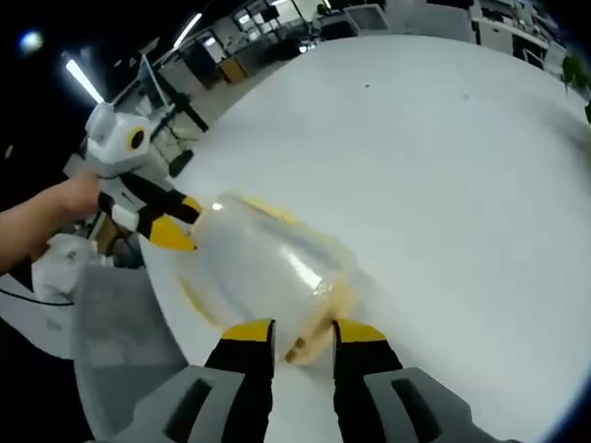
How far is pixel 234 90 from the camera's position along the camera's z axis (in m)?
3.547

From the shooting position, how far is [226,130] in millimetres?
532

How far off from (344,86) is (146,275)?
0.621 meters

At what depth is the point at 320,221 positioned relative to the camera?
0.242 metres

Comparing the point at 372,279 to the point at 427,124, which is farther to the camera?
the point at 427,124

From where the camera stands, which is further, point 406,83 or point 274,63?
point 274,63

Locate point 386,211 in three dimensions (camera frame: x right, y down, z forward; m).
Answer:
(0.099, -0.011, 0.211)

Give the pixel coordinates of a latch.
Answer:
(313,346)

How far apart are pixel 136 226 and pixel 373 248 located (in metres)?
0.240

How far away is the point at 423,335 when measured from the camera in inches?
5.33

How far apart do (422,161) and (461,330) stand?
0.653 feet

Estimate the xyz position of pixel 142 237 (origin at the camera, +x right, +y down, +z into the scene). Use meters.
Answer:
(-0.430, 0.044, 0.468)

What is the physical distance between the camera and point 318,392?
14.6 cm

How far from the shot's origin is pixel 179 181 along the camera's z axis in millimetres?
505

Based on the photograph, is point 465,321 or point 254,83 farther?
point 254,83

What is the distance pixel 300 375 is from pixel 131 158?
29.6 centimetres

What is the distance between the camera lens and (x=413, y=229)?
0.188 m

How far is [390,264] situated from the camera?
18.2 cm
